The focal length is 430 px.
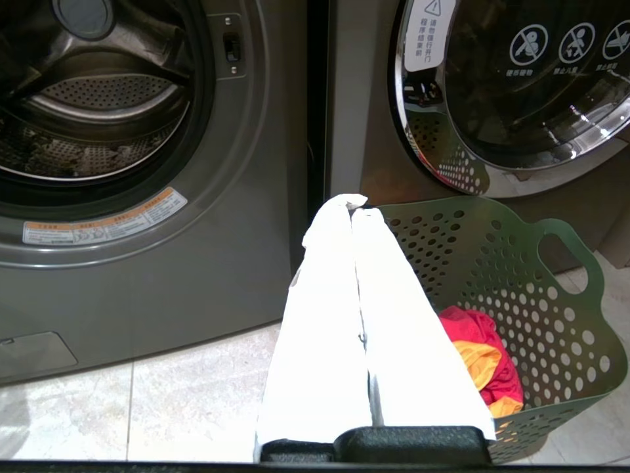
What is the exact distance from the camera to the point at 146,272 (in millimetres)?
704

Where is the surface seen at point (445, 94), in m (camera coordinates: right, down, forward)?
(0.181, -0.199, 0.603)

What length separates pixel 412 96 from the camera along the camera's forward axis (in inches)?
23.49

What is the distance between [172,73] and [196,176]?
53.0 cm

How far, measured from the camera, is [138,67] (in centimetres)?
101.8

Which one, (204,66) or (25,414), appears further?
(25,414)

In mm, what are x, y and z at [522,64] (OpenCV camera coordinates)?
(294, -245, 614)

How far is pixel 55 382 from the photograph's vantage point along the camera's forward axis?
820 millimetres

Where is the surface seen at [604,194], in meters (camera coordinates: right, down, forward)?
(0.577, -0.085, 0.859)

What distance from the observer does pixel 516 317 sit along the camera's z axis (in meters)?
0.74

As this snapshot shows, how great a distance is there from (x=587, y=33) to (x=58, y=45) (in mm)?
1021

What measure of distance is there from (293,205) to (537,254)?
1.312 feet

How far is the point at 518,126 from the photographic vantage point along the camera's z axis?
0.69 m

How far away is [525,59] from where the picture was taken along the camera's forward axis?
0.61m

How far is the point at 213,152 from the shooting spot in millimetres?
637

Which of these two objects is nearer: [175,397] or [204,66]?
[204,66]

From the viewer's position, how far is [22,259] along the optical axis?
0.63m

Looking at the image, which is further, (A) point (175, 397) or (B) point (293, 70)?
(A) point (175, 397)

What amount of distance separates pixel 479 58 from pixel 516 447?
1.907 feet

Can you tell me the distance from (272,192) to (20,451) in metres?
0.63

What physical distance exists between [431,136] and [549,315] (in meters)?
0.33
